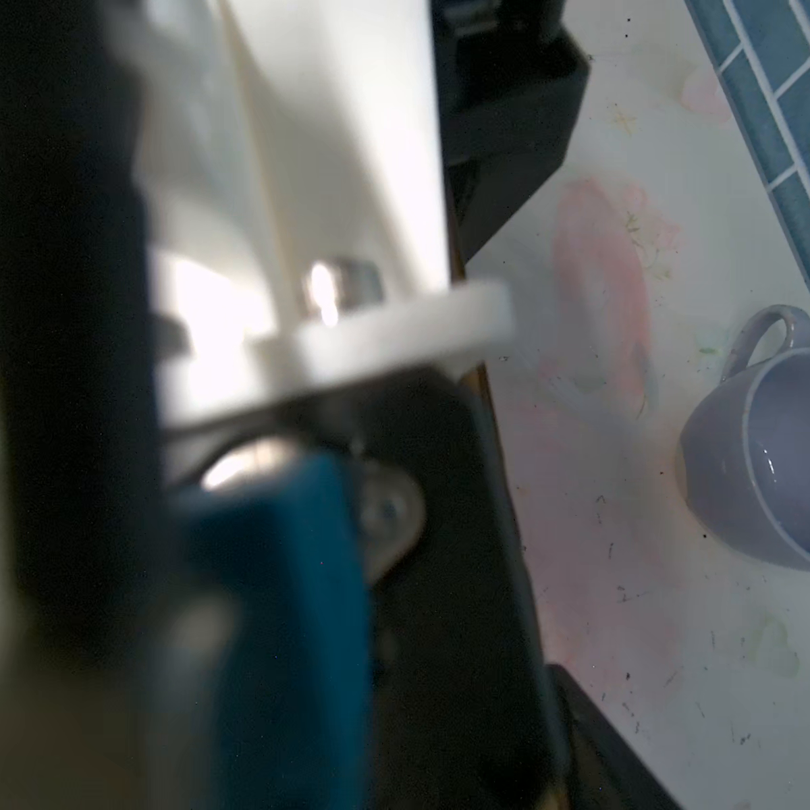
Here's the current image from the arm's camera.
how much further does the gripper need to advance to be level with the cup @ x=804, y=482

7.6 inches

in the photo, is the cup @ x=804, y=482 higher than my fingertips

yes

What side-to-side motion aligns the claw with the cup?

10.8 inches right

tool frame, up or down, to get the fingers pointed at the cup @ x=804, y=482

down

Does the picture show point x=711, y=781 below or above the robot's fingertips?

below

